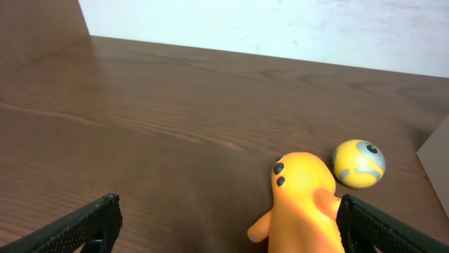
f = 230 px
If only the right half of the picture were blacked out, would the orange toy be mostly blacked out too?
yes
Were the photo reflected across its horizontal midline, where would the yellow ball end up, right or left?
right
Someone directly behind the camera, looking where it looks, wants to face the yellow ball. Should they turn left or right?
right
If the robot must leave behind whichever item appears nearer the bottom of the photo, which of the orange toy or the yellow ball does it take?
the yellow ball
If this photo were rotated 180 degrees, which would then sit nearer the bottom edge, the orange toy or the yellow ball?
the yellow ball
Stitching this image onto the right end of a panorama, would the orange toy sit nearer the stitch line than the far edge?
no
